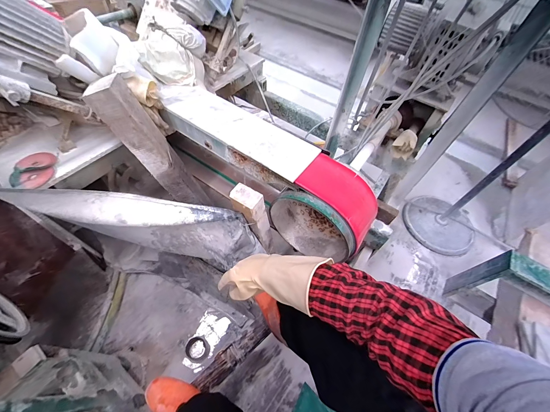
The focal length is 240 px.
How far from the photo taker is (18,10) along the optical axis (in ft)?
1.618

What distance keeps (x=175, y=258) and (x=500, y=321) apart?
1110 millimetres

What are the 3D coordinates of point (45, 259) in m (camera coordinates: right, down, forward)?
(-0.976, 0.227, 1.037)

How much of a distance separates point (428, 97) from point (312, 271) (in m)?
0.907

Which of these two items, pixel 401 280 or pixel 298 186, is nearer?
pixel 298 186

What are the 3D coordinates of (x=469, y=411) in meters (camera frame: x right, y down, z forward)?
(0.157, 0.166, 0.197)

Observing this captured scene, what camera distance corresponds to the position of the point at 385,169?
1160mm

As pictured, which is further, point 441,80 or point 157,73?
point 441,80

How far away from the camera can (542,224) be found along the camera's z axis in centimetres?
122.6

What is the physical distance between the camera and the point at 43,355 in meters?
0.579

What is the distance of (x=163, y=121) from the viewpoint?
2.418ft

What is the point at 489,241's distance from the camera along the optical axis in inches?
53.98

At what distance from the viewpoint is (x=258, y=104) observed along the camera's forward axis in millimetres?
1325

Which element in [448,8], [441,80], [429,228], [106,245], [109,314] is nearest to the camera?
[448,8]

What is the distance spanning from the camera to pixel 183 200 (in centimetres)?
89.5

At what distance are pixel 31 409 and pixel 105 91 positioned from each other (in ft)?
2.117

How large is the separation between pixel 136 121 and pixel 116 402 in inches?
28.95

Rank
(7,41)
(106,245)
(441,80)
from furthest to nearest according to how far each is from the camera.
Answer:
1. (106,245)
2. (441,80)
3. (7,41)

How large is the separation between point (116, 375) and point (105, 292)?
42.4cm

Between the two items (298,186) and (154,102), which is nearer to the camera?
(298,186)

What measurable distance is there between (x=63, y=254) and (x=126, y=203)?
0.775 meters

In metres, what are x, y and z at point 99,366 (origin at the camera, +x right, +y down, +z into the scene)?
(-0.541, 0.496, 0.754)

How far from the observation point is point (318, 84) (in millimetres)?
2240
